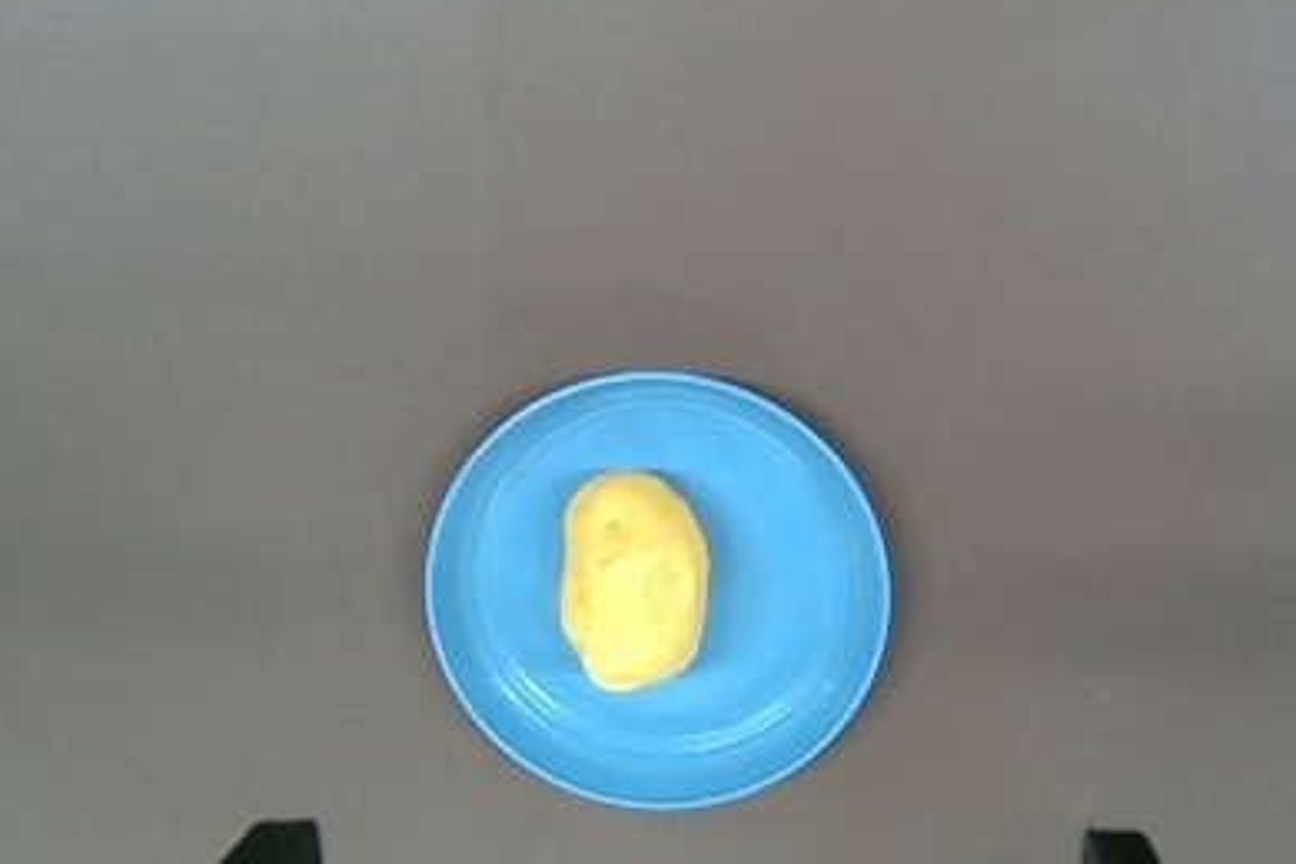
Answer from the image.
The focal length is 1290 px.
(1) How much length does the potato have? (in metres) Answer in JSON.
Solution: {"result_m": 0.088}
(2) Length of the straight line joining the plate seen at (x=792, y=686) and the potato seen at (x=633, y=576)? (in metres) Answer in JSON.
Solution: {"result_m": 0.098}
(3) How wide does the potato measure? (in metres) Answer in JSON.
Solution: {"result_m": 0.059}
